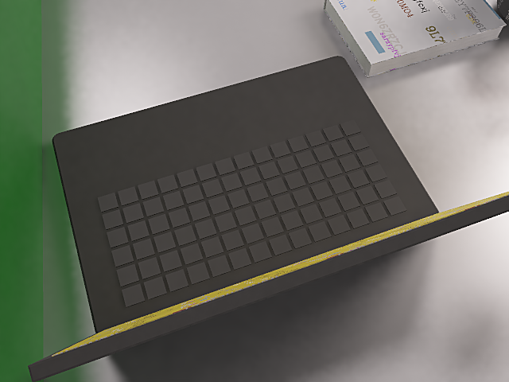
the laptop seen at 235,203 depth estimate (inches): 19.5
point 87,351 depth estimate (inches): 9.8
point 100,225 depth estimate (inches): 19.0
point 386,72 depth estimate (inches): 23.4
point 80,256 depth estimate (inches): 18.4
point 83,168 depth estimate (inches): 20.2
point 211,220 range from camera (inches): 19.1
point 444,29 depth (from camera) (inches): 23.6
